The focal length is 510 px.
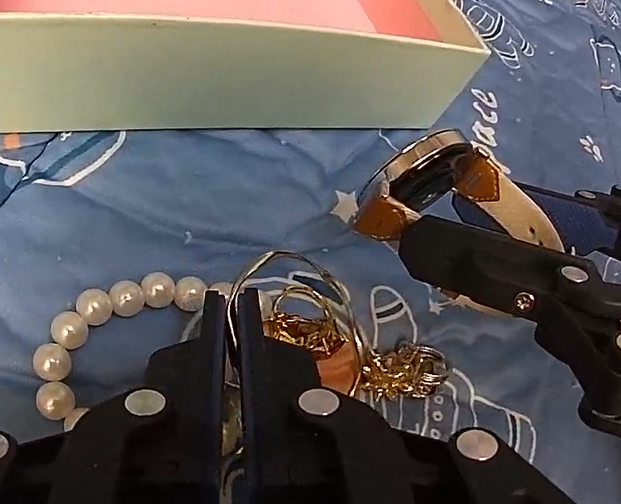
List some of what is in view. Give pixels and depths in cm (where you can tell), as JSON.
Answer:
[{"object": "open box", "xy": [185, 80], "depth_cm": 14.4}, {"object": "pearl bracelet", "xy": [86, 303]}, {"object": "gold chain", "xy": [308, 328]}, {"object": "watch", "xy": [424, 175], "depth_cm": 14.7}, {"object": "thin silver hoop", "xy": [284, 266]}]

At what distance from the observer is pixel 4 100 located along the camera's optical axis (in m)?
0.124

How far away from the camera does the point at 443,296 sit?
180mm

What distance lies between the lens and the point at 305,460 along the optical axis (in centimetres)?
7.6

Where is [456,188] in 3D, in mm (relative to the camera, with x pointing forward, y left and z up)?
(159, -48, 19)

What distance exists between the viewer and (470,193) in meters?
0.160

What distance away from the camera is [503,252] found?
123 millimetres

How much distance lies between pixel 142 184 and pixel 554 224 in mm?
137

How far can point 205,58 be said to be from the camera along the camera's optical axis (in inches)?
5.44

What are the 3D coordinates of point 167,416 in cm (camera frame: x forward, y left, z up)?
(7.8, 2.2, -2.8)

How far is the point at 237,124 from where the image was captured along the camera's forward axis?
0.568ft

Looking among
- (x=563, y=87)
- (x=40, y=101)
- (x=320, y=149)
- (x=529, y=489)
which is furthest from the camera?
(x=563, y=87)

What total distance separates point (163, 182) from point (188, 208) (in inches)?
0.47

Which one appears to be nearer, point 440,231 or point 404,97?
point 440,231

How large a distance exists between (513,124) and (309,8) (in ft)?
0.405

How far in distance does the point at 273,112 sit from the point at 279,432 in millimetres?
122

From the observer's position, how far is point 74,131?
0.487 ft

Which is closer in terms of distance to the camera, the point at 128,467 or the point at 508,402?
the point at 128,467
